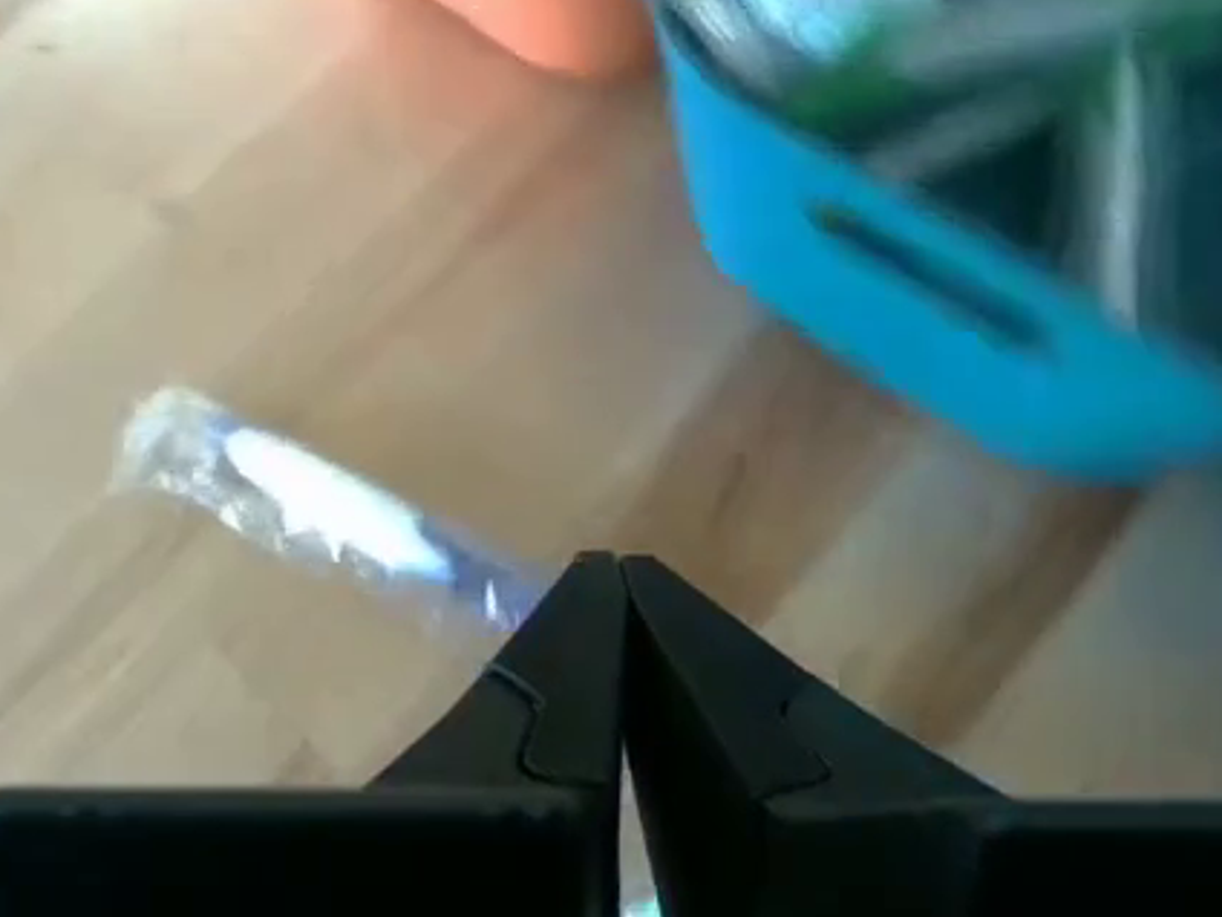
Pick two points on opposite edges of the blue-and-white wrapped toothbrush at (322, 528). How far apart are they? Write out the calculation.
Real size ≈ 2.3 cm
Edge pixels: (305, 563), (350, 473)
Size in the image = sqrt((350 - 305)^2 + (563 - 473)^2) = 101 px
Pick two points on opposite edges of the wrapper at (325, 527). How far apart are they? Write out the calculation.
Real size ≈ 2.3 cm
Edge pixels: (307, 564), (353, 471)
Size in the image = sqrt((353 - 307)^2 + (564 - 471)^2) = 104 px
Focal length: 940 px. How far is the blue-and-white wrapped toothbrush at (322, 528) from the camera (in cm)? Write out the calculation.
Depth = focal length * real size / size in the image = 940 * 2.3 / 101 = 21.4 cm
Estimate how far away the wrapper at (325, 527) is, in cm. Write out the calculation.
Depth = focal length * real size / size in the image = 940 * 2.3 / 104 = 20.8 cm
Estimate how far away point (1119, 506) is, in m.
0.203
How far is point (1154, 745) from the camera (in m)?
0.187
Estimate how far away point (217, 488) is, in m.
0.218
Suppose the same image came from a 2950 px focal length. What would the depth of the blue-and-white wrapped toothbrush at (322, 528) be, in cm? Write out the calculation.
Depth = focal length * real size / size in the image = 2950 * 2.3 / 101 = 67.2 cm
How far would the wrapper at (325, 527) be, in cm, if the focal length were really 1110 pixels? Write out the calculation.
Depth = focal length * real size / size in the image = 1110 * 2.3 / 104 = 24.5 cm
